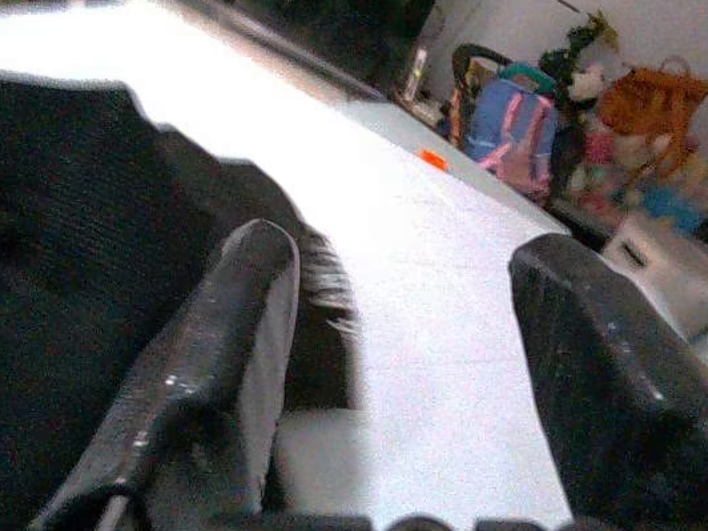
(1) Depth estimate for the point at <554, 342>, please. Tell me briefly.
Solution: Close to 8.2 centimeters.
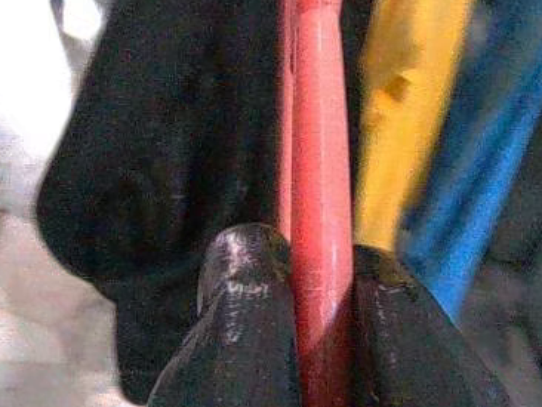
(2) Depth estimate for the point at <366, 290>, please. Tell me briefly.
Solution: Close to 7.4 centimeters.
